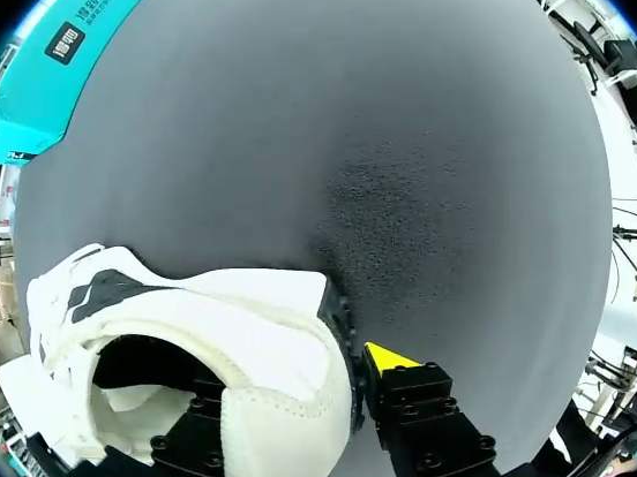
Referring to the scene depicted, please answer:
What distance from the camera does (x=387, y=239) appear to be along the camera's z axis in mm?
140

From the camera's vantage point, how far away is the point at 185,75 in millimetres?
147

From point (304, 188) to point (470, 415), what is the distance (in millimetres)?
228

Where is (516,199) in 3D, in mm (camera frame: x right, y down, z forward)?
(145, -31, 134)

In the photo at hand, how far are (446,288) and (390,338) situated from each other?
0.157 feet

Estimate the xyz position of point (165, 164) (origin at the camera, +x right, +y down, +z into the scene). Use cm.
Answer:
(-11.2, -5.6, 14.8)

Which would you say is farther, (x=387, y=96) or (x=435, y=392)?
(x=387, y=96)

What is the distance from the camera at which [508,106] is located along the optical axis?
0.435 feet

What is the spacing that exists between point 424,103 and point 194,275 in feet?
0.639

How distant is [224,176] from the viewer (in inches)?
5.72

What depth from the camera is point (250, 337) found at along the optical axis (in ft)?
0.238

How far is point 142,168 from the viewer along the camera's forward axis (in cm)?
14.9

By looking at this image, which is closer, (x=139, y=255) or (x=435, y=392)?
(x=435, y=392)

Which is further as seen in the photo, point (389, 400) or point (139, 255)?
point (139, 255)

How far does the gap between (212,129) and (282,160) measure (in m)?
0.058

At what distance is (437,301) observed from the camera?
139mm

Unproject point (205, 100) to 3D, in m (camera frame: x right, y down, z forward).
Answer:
(-0.083, -0.103, 0.146)

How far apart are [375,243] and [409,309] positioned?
4.7 centimetres

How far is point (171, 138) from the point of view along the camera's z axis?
148 millimetres

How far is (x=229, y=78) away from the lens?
0.476 ft

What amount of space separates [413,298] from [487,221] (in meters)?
0.075
